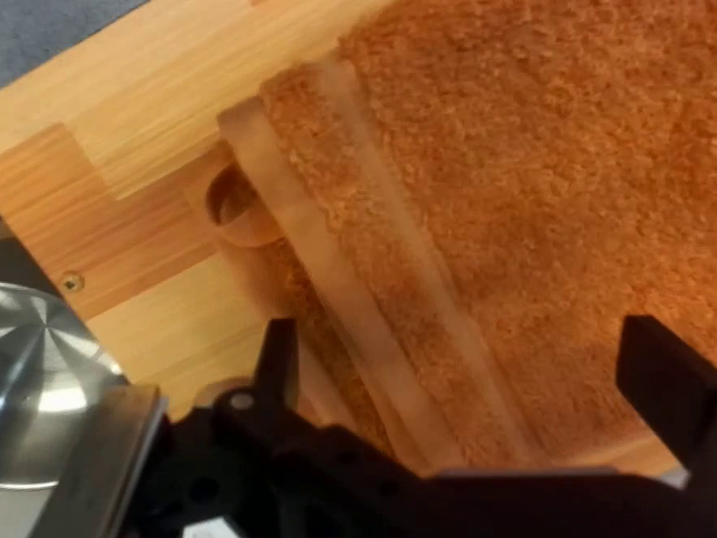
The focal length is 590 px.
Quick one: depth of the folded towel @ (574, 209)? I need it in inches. 7.3
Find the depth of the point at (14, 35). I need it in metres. 0.710
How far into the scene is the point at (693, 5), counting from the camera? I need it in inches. 6.6
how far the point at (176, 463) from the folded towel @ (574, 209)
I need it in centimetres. 13.9
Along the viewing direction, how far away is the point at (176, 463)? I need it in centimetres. 10.2
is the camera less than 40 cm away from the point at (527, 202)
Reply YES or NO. YES.
